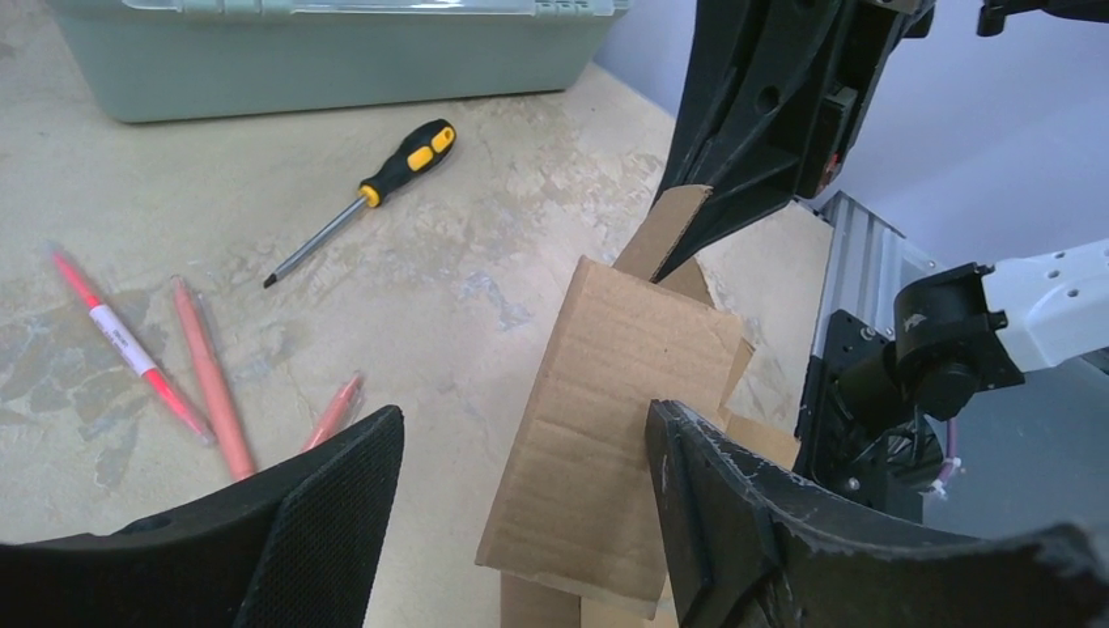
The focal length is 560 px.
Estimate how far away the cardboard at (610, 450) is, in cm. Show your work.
Physical size ~ 8.2 cm
Opposite edges: (560, 589), (669, 290)
Apparent size = sqrt((669 - 560)**2 + (589 - 290)**2) = 318 px
Distance from the camera = focal length * physical size / apparent size = 560 * 8.2 / 318 = 14.4 cm
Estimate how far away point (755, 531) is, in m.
0.082
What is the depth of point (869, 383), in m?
0.449
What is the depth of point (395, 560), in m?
0.308
